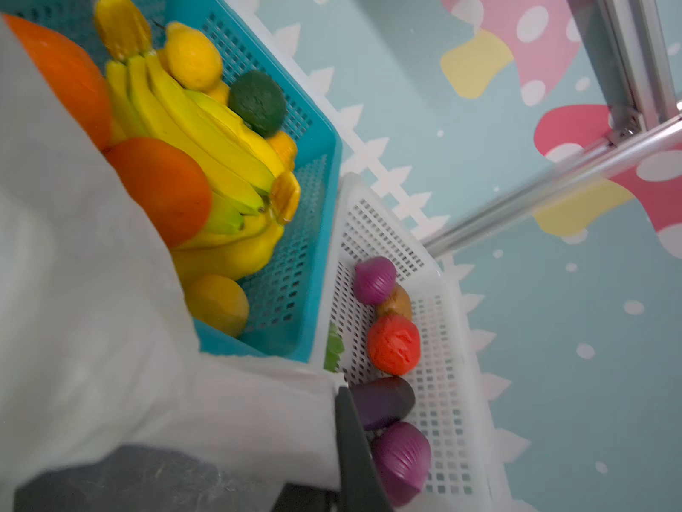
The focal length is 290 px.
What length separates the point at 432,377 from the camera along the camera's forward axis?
0.41 meters

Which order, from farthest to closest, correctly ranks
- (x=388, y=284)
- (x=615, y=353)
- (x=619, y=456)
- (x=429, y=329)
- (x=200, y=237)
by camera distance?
(x=429, y=329), (x=388, y=284), (x=615, y=353), (x=619, y=456), (x=200, y=237)

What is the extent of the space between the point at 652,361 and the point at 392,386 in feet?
0.83

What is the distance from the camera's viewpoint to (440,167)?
45.6cm

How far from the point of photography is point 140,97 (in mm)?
243

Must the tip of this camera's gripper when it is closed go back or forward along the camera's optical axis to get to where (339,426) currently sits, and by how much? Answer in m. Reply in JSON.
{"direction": "back", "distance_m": 0.021}

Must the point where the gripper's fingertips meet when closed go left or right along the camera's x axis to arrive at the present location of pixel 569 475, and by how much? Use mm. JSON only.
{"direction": "right", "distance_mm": 222}

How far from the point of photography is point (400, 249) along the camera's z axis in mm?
476

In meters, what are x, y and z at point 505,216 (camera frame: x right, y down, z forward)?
(0.268, -0.061, 0.474)

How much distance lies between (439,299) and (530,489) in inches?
9.43

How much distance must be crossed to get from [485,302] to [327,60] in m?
0.39

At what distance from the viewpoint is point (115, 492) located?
181mm

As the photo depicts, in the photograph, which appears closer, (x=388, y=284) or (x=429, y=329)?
(x=388, y=284)

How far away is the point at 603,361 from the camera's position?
31.3cm

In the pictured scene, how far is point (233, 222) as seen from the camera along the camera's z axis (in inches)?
10.01

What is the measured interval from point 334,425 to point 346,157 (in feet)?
1.40

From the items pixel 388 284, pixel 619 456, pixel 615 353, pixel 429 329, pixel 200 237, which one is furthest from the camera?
pixel 429 329

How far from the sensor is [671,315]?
295 millimetres

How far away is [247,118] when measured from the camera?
12.71 inches

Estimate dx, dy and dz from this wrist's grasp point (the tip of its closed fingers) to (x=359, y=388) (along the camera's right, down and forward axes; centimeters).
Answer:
(2.4, 9.0, 22.7)

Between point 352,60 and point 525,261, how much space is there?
36.0cm

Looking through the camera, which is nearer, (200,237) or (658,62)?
(200,237)

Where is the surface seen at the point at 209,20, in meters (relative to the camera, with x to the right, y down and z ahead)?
(-0.158, -0.265, 0.329)

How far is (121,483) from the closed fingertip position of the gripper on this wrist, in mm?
186

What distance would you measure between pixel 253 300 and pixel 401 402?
0.720 ft

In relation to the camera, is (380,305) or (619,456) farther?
(380,305)

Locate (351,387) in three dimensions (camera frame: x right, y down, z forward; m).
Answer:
(0.011, 0.135, 0.322)
